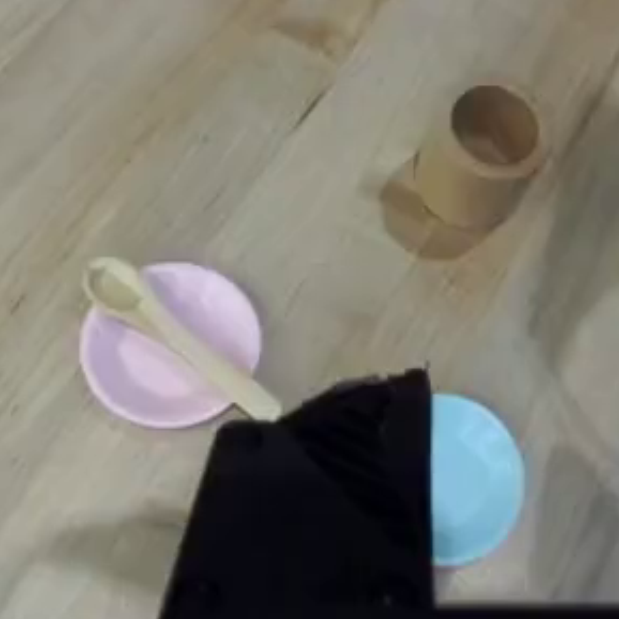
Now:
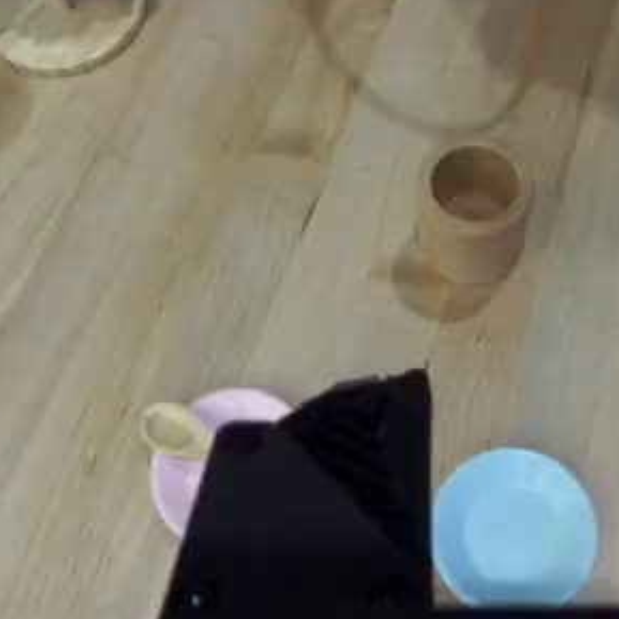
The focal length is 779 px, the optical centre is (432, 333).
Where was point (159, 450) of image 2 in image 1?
[97, 306]
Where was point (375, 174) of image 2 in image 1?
[387, 88]
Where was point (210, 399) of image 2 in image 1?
[166, 268]
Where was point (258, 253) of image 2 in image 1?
[247, 132]
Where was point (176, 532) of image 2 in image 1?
[98, 399]
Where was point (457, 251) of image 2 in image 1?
[455, 190]
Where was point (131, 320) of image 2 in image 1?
[95, 162]
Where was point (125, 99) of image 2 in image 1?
out of view
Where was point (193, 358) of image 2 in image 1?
[154, 221]
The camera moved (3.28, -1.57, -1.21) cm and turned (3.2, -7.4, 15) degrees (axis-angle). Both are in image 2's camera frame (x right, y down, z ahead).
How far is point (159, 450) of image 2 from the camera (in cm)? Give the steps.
In image 1: (97, 306)
Lens distortion: small
With the camera's turn undone = (97, 306) rotated by (-3.2, 7.4, -15) degrees = (219, 420)
Parallax in x = 219 - 159 = 60 px
Pixels from centre = 219 - 432 = -213 px
Depth = (focal length * move right - pixels from centre * move ahead) / parallax = (779 * 3.28 - (-213) * (-1.21)) / 60 = (2555.12 - 257.73) / 60 = 2297.39 / 60 = 38.3 cm
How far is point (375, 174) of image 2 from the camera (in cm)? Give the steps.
In image 1: (387, 88)
Lens distortion: small
With the camera's turn undone = (387, 88) rotated by (-3.2, 7.4, -15) degrees = (431, 142)
Parallax in x = 431 - 375 = 56 px
Pixels from centre = 431 - 432 = -1 px
Depth = (focal length * move right - pixels from centre * move ahead) / parallax = (779 * 3.28 - (-1) * (-1.21)) / 56 = (2555.12 - 1.21) / 56 = 2553.91 / 56 = 45.6 cm
